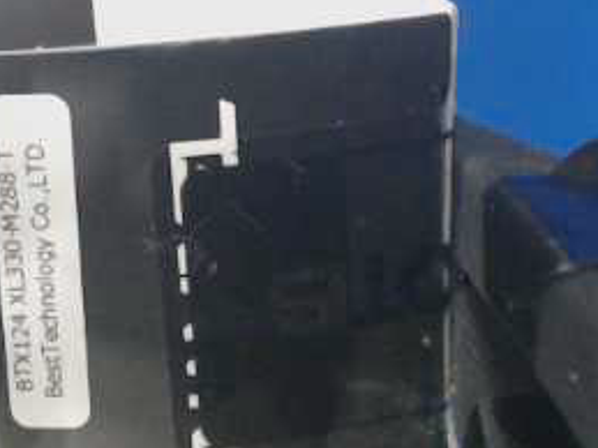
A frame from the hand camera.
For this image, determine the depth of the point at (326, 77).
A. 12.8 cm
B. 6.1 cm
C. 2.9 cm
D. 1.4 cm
A.
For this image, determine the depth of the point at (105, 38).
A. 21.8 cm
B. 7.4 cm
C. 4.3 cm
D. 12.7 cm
D.
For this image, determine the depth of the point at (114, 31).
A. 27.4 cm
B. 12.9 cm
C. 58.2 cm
B.
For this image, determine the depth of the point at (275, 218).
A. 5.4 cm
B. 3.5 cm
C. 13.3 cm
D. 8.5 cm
C.
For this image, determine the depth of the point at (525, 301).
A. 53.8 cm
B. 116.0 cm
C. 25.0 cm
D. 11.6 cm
D.
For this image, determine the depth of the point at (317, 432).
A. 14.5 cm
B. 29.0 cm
A.
